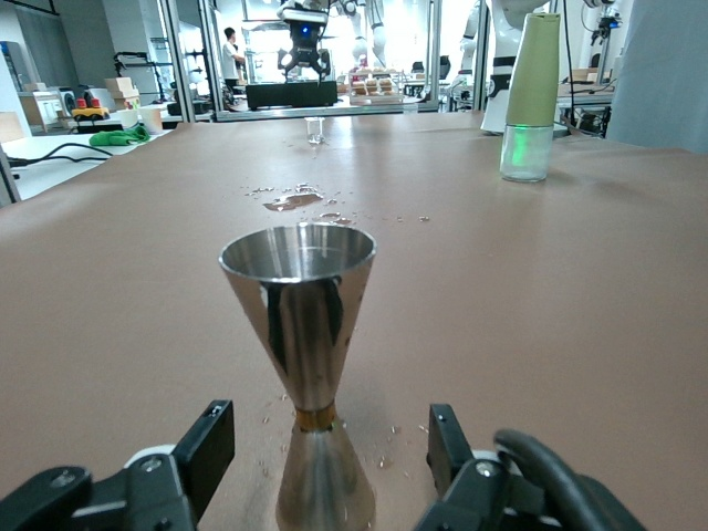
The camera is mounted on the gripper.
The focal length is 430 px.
Question: Is the jigger higher or lower than the gripper's aim point in the wrist camera, and by what distance? Answer in a sentence.
Answer: It's 2.3 in up.

